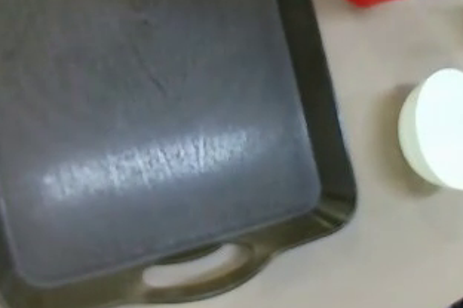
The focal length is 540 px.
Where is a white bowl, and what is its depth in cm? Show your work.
Pixel: (448, 138)
Edge pixels: (448, 68), (448, 187)
Size in the image = 187 − 68 = 119 px
True size ≈ 11.8 cm
Distance from the camera = focal length × true size / size in the image = 540 × 11.8 / 119 = 53.5 cm
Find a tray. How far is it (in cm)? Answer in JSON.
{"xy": [149, 113], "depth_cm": 38.4}
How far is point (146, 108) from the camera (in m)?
0.384
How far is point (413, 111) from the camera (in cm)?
49.2
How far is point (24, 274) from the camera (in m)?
0.314
